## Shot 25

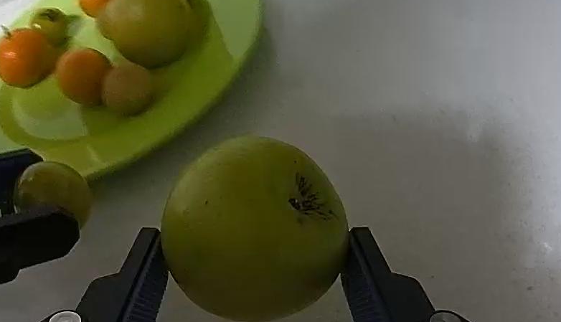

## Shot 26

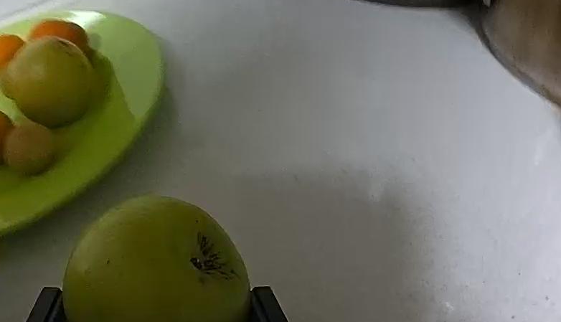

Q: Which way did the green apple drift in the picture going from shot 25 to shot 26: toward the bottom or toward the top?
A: Toward the bottom
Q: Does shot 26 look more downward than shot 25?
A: No
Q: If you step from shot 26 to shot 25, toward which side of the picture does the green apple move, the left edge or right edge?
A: Right edge
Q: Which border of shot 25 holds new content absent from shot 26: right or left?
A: Left
